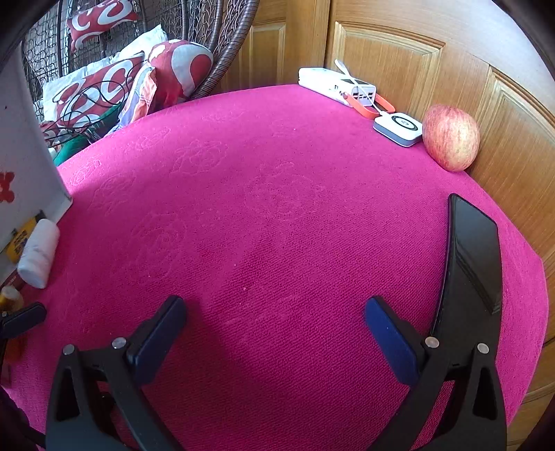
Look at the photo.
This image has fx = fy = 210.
- Which one is less deep in the scene, the surface at (358, 226) or the surface at (337, 344)?
= surface at (337, 344)
- Which one is less deep in the scene, the surface at (322, 309) or the surface at (102, 231)?
= surface at (322, 309)
- Which one is less deep in the scene, the surface at (377, 284) or the surface at (314, 383)?
= surface at (314, 383)
- what's the real distance the surface at (314, 383) to the surface at (337, 344)
(in cm)
= 2.5
- Range to the surface at (253, 116) (cm)?
= 25.5
- how far between the surface at (322, 309) and the surface at (358, 226)
(in cm)
= 6.9
- I'd like to know the distance between the surface at (102, 231) and the surface at (377, 284). (in cm)
= 21.8
